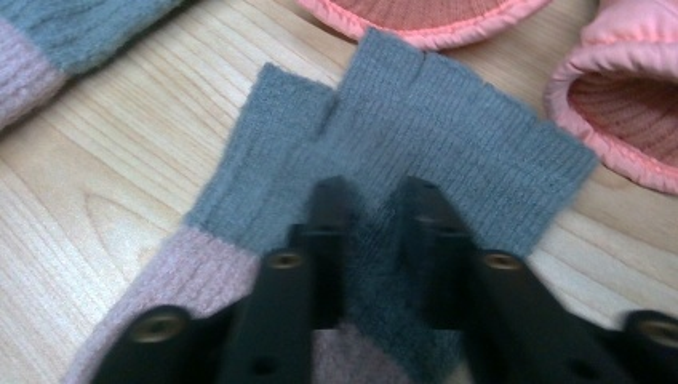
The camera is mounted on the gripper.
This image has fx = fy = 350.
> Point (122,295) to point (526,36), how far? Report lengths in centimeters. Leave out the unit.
18.4
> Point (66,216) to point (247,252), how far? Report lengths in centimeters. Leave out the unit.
7.5
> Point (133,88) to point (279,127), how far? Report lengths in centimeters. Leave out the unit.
7.9
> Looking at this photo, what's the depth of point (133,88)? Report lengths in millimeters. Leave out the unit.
140
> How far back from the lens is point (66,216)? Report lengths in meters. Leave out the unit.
0.120
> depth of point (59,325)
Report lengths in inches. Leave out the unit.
4.2
